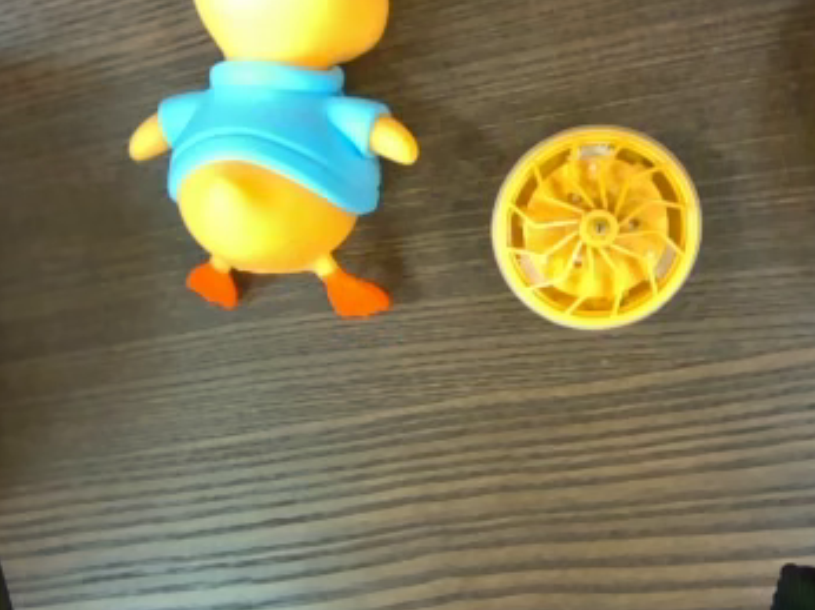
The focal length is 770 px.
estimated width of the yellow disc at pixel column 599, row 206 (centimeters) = 5.1
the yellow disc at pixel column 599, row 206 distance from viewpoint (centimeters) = 19.1
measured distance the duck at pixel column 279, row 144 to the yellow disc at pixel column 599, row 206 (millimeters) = 81
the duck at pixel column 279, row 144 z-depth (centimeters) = 18.7
